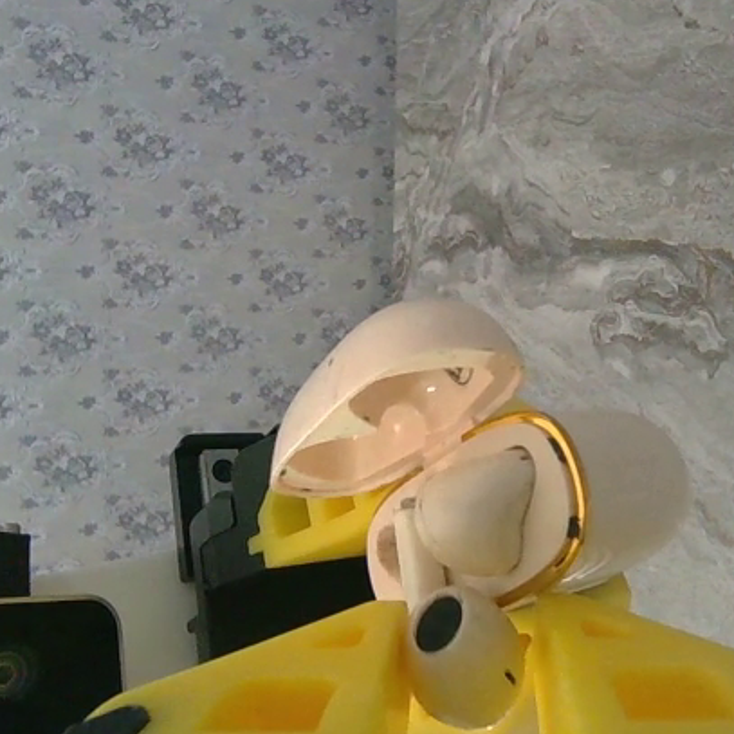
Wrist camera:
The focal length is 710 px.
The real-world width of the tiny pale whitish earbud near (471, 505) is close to 1.3 cm.
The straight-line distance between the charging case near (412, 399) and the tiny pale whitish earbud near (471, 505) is 2.2 cm.
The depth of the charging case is 10.1 cm.
